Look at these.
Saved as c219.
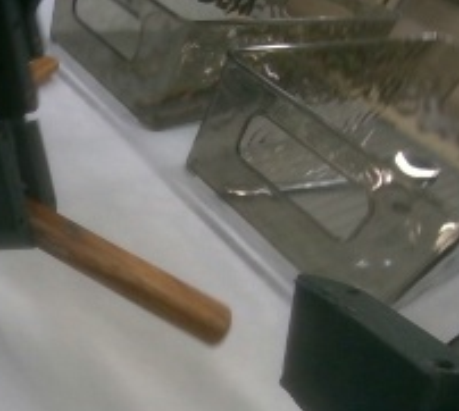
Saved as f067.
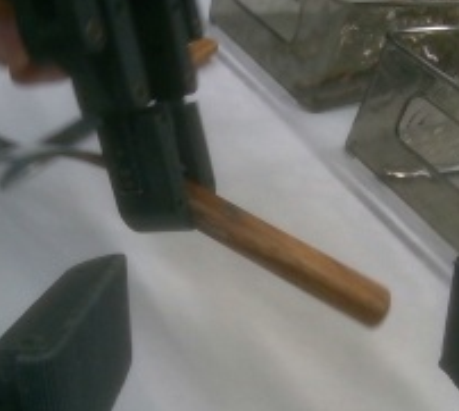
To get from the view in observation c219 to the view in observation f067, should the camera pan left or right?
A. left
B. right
A
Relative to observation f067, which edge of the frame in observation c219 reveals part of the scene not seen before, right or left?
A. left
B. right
B
